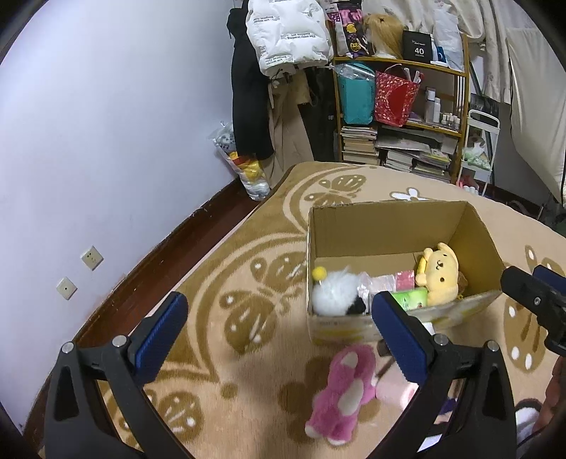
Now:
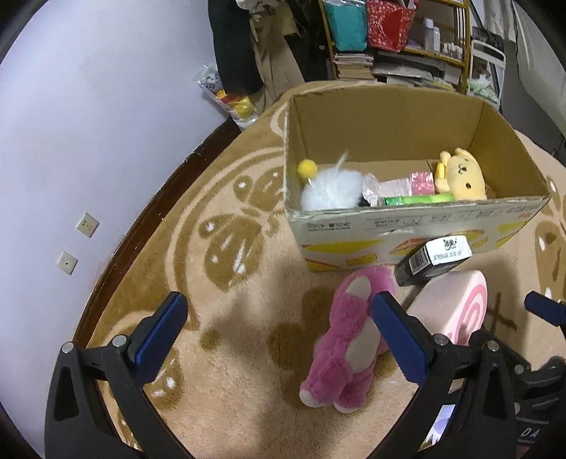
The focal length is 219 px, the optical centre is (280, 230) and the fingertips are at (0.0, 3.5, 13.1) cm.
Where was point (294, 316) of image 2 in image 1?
[299, 377]
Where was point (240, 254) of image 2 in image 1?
[255, 326]
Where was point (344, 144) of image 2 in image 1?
[348, 244]
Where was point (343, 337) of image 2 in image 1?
[337, 392]
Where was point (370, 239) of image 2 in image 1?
[360, 329]
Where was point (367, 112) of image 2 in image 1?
[368, 222]
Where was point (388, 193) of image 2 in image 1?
[377, 287]
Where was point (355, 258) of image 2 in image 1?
[348, 338]
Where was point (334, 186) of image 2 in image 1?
[338, 289]
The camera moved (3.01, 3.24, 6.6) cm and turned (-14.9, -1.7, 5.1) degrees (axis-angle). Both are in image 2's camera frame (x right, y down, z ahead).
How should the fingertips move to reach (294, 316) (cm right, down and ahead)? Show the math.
In image 1: (299, 377)
Lens distortion: too large to triangulate
Estimated depth ~ 19.1 cm
Right of the camera ~ 1.4 cm
Down from the camera ~ 7.9 cm
Offset = (right, down, depth) - fingertips = (1.4, 7.9, 19.1) - (0.0, 3.5, 13.1) = (1.4, 4.4, 6.0) cm
Between the fingers? no
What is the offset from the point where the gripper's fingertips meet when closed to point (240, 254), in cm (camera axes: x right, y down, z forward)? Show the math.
In image 1: (255, 326)
Lens distortion: small
Corrected for the turn = (255, 326) rotated by (14.9, 1.7, -5.1) degrees = (269, 265)
Parallax in x = 269 - 240 = 29 px
Pixels from centre = 269 - 280 = -11 px
Depth = (focal length * move right - pixels from centre * move ahead) / parallax = (219 * 3.01 - (-11) * 6.6) / 29 = (659.19 - (-72.6)) / 29 = 731.79 / 29 = 25.2 cm
Right of the camera = (x - centre x) * depth / focal length = (240 - 280) * 25.2 / 219 = -4.6 cm
Down from the camera = (y - centre y) * depth / focal length = (254 - 230) * 25.2 / 219 = 2.8 cm
Offset = (right, down, depth) - fingertips = (-4.6, 2.8, 25.2) - (0.0, 3.5, 13.1) = (-4.6, -0.7, 12.1) cm
Between the fingers? no
